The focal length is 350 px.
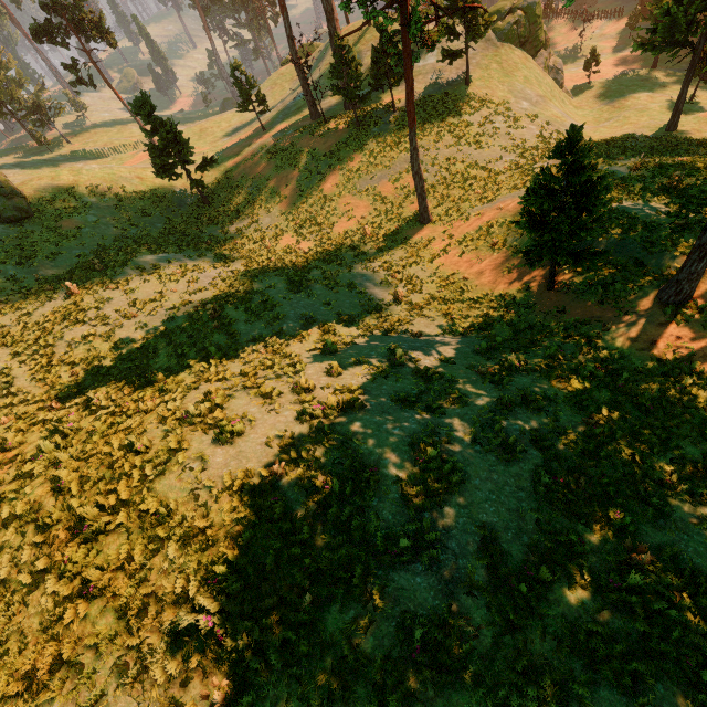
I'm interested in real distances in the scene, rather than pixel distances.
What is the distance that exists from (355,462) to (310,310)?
10238mm

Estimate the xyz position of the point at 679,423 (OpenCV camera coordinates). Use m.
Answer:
(8.63, 1.85, 9.34)

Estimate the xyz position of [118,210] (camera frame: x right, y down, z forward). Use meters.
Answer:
(-19.52, -11.89, 29.39)

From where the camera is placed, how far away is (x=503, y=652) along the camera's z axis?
5711 mm

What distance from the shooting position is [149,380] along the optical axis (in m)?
12.5

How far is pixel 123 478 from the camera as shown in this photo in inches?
288

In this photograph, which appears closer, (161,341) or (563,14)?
(161,341)

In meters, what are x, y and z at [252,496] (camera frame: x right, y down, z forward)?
(-1.95, 2.76, 6.82)

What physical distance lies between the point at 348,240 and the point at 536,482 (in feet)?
66.9

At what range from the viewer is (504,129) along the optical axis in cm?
2900

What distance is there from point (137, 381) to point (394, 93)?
1417 inches

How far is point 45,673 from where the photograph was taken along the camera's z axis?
517 cm

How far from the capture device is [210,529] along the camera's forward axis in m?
6.44

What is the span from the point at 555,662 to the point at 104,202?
37.9 meters

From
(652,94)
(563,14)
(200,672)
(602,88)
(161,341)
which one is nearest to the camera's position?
(200,672)

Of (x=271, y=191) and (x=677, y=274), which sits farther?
(x=271, y=191)

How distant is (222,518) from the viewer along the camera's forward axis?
21.4ft

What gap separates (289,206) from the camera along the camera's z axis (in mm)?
28922

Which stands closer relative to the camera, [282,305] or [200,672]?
[200,672]

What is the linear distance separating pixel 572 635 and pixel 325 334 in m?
11.9

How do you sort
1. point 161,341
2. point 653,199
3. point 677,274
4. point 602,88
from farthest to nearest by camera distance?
point 602,88 → point 653,199 → point 161,341 → point 677,274

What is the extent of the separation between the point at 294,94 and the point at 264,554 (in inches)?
2016

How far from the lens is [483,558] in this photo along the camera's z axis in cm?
668
